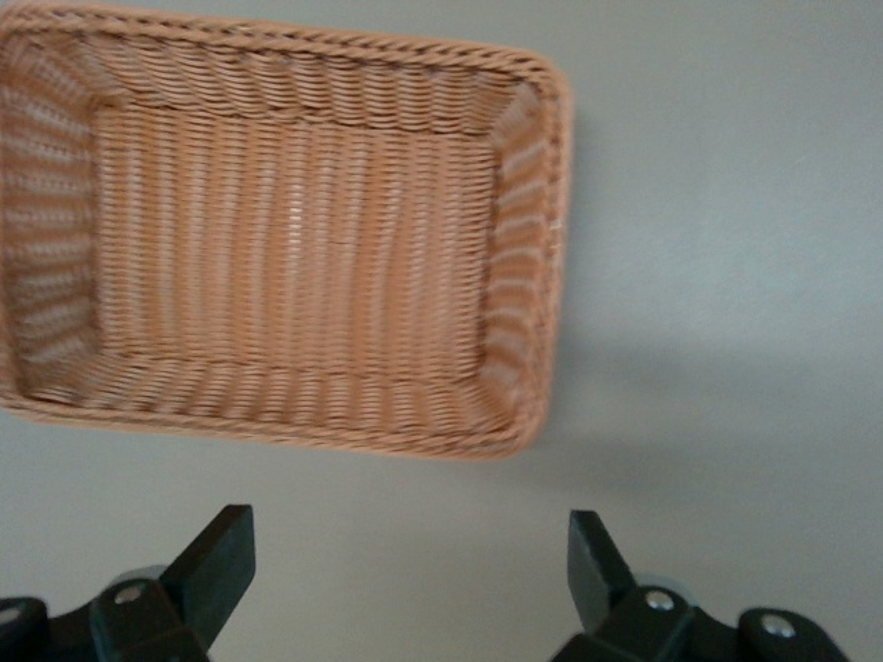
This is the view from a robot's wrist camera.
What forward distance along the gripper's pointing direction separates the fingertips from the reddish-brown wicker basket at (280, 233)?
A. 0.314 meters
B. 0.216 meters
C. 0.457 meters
B
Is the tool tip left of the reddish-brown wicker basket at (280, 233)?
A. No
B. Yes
A
